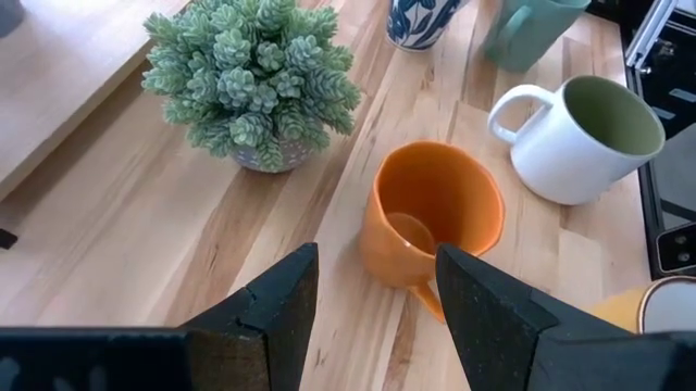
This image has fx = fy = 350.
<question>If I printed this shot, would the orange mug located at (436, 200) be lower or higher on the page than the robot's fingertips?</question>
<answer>higher</answer>
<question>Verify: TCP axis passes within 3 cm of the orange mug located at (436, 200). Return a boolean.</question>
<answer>false</answer>
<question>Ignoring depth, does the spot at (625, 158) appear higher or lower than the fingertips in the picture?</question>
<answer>higher</answer>
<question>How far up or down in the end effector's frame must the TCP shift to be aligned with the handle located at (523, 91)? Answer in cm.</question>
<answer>3.8 cm up</answer>
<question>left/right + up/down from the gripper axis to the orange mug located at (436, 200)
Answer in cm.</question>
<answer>5.9 cm to the right, 4.4 cm down</answer>
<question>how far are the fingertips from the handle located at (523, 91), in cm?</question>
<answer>28.3 cm</answer>
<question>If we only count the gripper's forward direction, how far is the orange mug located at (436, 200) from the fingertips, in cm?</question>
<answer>17.3 cm</answer>
